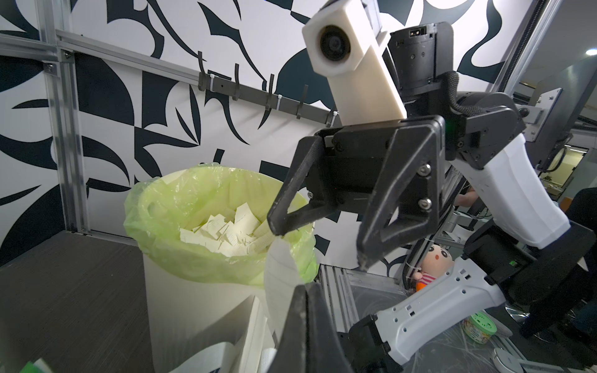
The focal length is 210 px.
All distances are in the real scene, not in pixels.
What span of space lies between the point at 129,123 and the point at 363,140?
2.074ft

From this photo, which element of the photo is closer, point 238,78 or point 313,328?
point 313,328

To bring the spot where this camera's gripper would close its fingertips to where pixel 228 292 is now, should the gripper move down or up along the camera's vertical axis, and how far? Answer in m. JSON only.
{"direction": "down", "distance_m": 0.077}

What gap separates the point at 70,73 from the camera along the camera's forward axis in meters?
0.483

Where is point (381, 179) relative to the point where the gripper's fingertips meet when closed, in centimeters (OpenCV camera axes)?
(4.3, -5.1, 2.1)

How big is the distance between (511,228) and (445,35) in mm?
253

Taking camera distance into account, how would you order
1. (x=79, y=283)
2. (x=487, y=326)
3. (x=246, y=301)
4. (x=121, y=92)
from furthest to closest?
(x=487, y=326), (x=121, y=92), (x=79, y=283), (x=246, y=301)

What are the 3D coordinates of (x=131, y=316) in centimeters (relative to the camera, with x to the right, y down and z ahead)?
(-35.3, 26.3, 42.6)

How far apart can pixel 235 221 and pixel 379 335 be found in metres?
0.341

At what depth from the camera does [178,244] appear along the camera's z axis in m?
0.228

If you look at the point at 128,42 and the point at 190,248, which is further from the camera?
the point at 128,42

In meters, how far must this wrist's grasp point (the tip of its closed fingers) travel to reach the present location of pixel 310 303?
0.016

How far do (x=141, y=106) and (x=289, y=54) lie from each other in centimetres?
39.0

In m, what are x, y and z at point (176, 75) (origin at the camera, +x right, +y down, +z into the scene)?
(-0.295, -0.224, 0.479)

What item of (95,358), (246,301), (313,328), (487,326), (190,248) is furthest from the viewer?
(487,326)

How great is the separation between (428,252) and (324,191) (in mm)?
656

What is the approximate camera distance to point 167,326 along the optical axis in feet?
0.943

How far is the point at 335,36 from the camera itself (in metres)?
0.126

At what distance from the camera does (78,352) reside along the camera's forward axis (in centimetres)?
35.9

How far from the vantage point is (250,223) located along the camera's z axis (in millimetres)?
469

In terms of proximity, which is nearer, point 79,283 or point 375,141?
point 375,141

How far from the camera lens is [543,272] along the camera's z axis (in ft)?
0.884

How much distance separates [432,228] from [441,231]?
2.023ft

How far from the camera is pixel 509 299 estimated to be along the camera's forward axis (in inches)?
11.61

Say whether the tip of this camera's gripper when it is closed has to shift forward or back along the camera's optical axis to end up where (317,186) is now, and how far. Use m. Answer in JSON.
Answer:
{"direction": "forward", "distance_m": 0.083}

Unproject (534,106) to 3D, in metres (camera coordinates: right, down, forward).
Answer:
(0.582, -0.173, 0.525)

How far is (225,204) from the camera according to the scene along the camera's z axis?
18.14 inches
